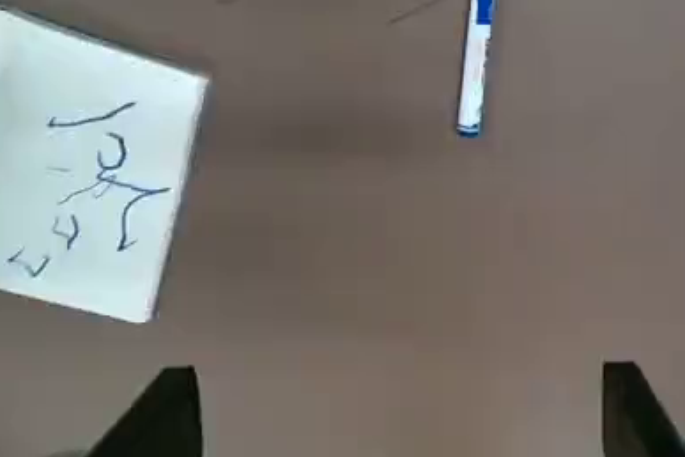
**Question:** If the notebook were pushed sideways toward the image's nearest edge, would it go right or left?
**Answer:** left

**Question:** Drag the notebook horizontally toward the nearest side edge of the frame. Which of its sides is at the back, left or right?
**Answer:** right

